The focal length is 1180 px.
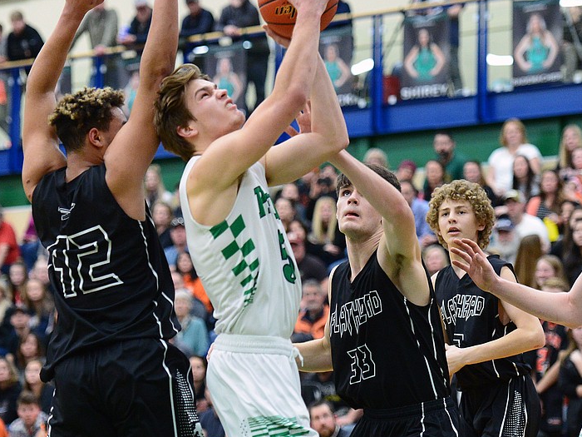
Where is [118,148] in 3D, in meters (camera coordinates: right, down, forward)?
(-0.73, -0.29, 4.97)

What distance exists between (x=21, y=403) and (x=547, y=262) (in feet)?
17.0

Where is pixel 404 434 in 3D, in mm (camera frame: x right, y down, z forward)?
(508, 965, 5314)

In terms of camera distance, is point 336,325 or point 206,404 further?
point 206,404

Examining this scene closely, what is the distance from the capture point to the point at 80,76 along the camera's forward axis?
1763 cm

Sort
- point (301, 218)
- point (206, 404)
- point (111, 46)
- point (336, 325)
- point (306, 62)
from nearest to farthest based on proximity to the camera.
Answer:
point (306, 62), point (336, 325), point (206, 404), point (301, 218), point (111, 46)

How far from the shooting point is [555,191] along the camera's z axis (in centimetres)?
1265

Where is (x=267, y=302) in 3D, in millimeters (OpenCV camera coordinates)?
(-95, 335, 4711)

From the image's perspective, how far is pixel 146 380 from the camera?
4906 mm

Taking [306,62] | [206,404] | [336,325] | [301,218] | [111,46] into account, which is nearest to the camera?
[306,62]

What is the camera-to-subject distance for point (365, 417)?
18.2 feet

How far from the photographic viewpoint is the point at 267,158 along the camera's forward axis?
5.05 metres

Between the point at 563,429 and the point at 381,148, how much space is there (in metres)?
7.53

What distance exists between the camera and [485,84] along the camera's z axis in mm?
15256

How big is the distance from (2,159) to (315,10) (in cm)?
1421

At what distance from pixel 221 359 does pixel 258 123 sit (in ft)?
3.17

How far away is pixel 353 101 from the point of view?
15.9 m

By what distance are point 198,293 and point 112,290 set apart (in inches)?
334

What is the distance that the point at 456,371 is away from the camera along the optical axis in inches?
252

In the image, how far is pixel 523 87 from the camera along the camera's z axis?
49.2ft

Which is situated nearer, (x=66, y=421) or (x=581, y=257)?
(x=66, y=421)

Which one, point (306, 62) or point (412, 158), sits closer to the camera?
point (306, 62)

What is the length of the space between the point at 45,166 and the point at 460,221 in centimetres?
245
